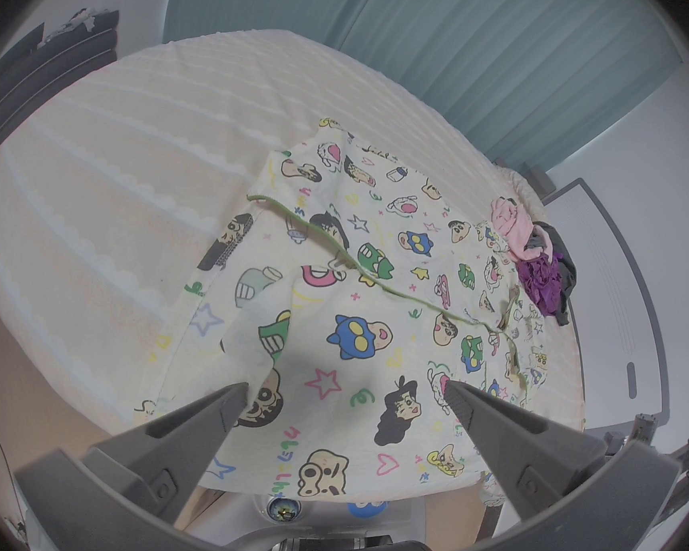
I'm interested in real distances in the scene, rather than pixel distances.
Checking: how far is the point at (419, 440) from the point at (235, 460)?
Roughly 16.5 centimeters
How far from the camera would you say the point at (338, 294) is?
Roughly 18.5 centimeters
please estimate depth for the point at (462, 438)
Roughly 18.4 centimeters
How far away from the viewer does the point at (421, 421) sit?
Roughly 17.2 centimeters
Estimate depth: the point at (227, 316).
Roughly 13.8 centimeters
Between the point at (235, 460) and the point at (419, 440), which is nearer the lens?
The point at (235, 460)
